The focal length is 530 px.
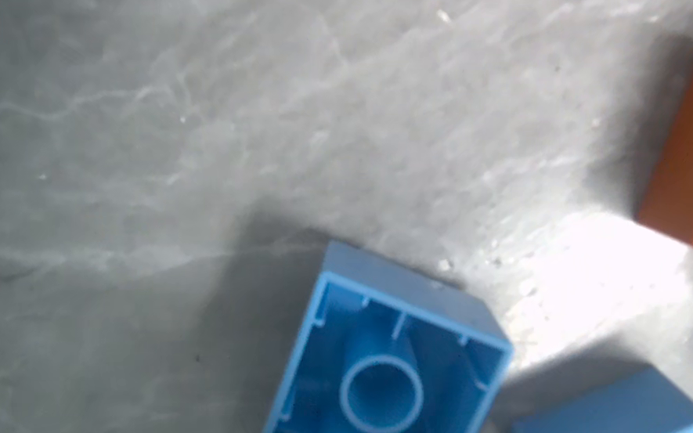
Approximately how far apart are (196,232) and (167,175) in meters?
0.011

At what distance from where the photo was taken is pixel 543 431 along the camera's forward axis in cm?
9.9

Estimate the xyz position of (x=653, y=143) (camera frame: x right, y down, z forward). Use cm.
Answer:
(5.5, -1.2, 9.4)

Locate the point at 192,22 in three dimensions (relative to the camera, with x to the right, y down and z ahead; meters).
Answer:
(-0.027, -0.032, 0.094)

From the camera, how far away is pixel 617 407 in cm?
9.6

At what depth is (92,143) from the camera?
0.099 metres

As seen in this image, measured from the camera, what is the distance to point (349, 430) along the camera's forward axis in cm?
8.6

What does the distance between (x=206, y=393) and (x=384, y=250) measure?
4.6 cm

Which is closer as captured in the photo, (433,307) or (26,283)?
(433,307)

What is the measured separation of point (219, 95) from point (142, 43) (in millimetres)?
16

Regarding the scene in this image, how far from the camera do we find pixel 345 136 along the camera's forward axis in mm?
96

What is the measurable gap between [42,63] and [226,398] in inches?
2.69

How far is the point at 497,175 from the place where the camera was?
9.6cm

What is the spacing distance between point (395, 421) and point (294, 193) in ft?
0.138

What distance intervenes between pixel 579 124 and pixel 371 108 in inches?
1.48

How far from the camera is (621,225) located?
9.7 centimetres

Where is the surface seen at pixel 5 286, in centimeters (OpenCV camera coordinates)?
(-6.7, 1.3, 10.5)

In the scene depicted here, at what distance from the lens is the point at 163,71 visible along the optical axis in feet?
0.315

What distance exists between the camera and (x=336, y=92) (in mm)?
95
